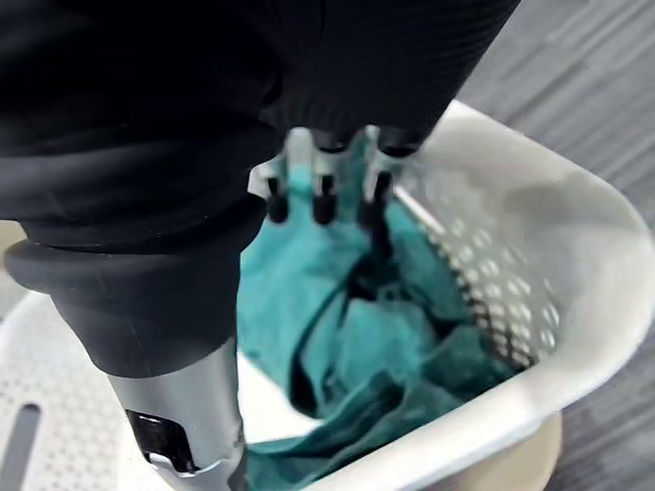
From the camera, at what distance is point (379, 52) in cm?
6.4

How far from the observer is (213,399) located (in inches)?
3.10

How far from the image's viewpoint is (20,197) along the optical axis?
44mm

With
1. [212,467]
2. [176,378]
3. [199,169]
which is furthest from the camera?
[212,467]

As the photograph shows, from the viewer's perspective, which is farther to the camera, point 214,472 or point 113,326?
point 214,472

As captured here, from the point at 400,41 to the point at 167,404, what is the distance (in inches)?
3.77

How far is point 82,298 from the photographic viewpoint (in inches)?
2.17

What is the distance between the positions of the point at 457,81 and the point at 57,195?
0.292 ft

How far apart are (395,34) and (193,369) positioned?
0.083 meters

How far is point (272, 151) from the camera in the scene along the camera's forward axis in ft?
0.208

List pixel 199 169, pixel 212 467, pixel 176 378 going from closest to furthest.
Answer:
pixel 199 169
pixel 176 378
pixel 212 467

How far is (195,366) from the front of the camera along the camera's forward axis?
7.0 centimetres

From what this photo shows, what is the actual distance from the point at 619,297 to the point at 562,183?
6.7cm

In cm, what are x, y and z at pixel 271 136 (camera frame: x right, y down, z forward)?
(-0.9, -2.4, 6.1)

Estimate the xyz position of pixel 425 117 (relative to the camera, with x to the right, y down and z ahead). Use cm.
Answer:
(3.1, -4.1, 8.9)

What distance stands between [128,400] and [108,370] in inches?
0.41

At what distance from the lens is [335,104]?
0.257ft

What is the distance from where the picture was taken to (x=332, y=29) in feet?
0.190

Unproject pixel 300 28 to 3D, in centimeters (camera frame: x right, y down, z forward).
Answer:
(-0.3, -4.0, 5.4)

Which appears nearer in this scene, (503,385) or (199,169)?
(199,169)

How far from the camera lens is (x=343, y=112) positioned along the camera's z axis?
80 millimetres

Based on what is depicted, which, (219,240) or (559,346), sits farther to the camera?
(559,346)

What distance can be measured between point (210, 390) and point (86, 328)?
31 millimetres
